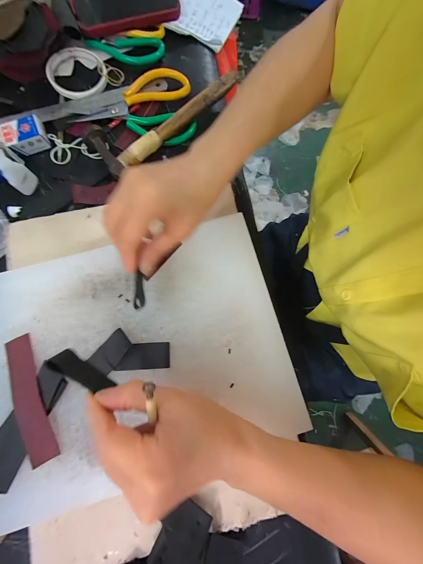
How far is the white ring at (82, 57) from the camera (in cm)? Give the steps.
Opposite edges: (45, 73), (107, 73)
Real size ≈ 9.6 cm
Apparent size = 107 - 45 = 62 px
Focal length ≈ 220 px
Distance from the camera = focal length × real size / apparent size = 220 × 9.6 / 62 = 34.1 cm
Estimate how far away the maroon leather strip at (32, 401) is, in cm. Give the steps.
Opposite edges: (12, 339), (45, 463)
Real size ≈ 13.3 cm
Apparent size = √((45 - 12)² + (463 - 339)²) = 128 px
Distance from the camera = focal length × real size / apparent size = 220 × 13.3 / 128 = 22.9 cm
